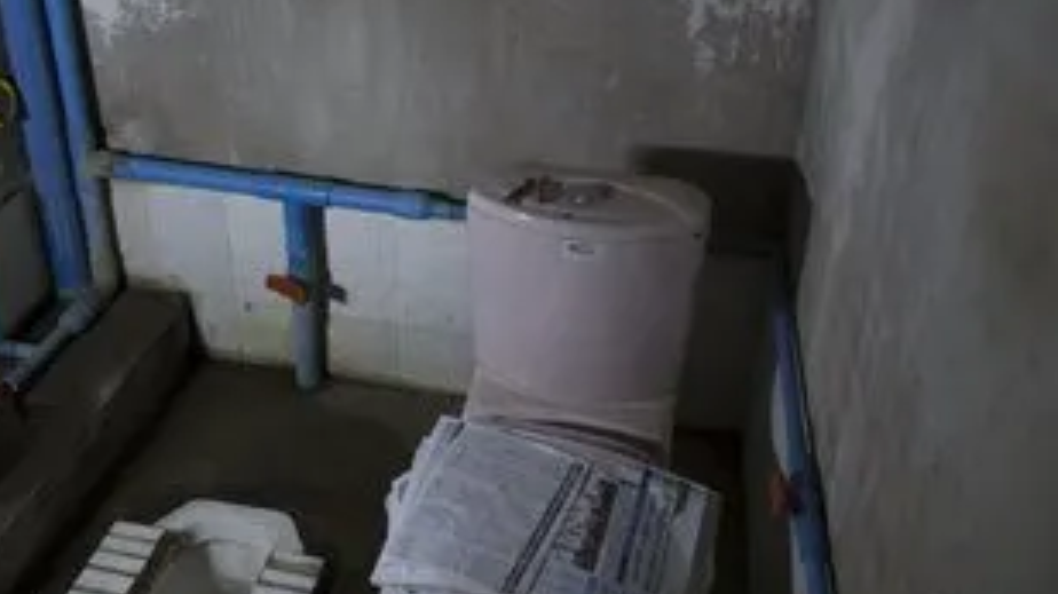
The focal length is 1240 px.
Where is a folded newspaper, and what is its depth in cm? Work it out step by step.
Position in the image: (547, 547)
Endpoints: (386, 516), (709, 578)
Apparent size = sqrt((709 - 386)**2 + (578 - 516)**2) = 329 px
True size ~ 42.6 cm
Distance from the camera = focal length * true size / apparent size = 1240 * 42.6 / 329 = 160.6 cm
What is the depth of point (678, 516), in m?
1.671
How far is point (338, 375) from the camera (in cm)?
253.8
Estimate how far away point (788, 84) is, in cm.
201.8
